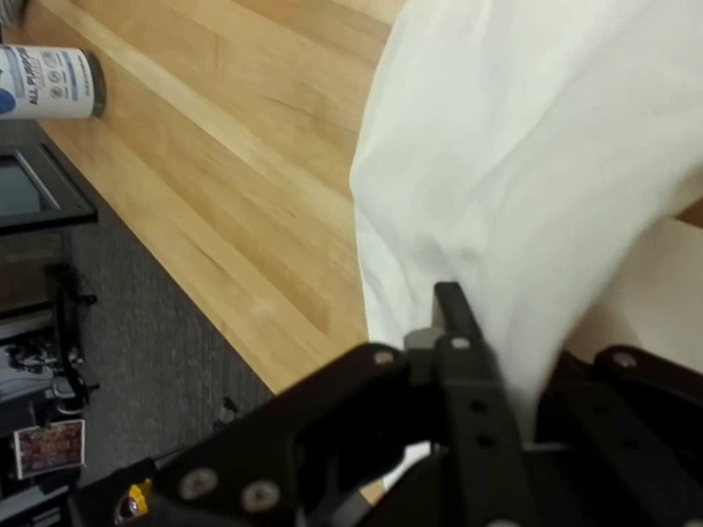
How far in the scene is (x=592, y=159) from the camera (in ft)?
0.427

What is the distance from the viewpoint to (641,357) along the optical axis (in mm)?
116

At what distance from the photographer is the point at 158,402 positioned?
328.7 centimetres

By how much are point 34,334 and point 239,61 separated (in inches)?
173.14

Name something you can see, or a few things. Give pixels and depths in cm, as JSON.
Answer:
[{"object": "striped pale wooden desk", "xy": [253, 147], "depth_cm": 41.3}, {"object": "cylindrical white-labelled bottle", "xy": [41, 82], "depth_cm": 53.5}]

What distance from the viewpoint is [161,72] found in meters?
0.489

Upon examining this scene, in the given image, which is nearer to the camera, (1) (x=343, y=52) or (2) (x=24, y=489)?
(1) (x=343, y=52)

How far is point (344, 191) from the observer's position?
34.8cm

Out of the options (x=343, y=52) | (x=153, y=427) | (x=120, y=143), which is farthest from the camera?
(x=153, y=427)

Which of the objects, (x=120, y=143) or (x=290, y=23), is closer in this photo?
(x=290, y=23)

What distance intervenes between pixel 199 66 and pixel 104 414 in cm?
435.7

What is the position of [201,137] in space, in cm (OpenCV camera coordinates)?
(-12.8, -10.8, 46.6)

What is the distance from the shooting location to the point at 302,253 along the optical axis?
1.300ft

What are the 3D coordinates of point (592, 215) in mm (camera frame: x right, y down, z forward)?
(57, -11, 125)

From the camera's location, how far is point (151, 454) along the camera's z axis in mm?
3583

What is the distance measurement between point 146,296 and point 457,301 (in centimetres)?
312.8

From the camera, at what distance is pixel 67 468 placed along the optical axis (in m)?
4.681

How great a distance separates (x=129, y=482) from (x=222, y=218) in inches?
103.21
